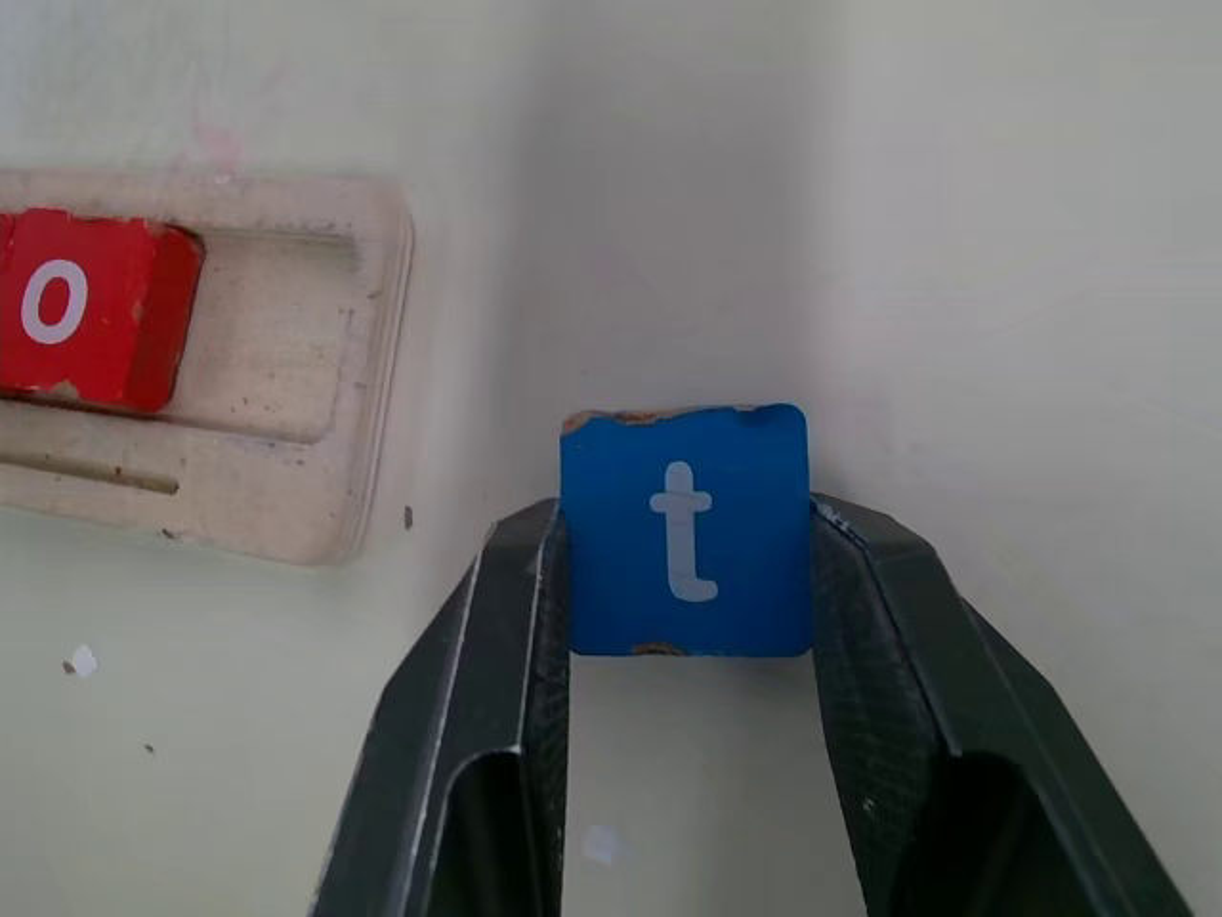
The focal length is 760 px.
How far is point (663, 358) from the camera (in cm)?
11.0
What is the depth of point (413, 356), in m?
0.119
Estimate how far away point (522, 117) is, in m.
0.117
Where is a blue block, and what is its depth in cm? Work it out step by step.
Location: (684, 507)
Endpoints: (683, 413), (689, 652)
Size in the image = sqrt((689 - 683)^2 + (652 - 413)^2) = 239 px
Actual size: about 3.0 cm
Distance = focal length * actual size / size in the image = 760 * 3.0 / 239 = 9.5 cm
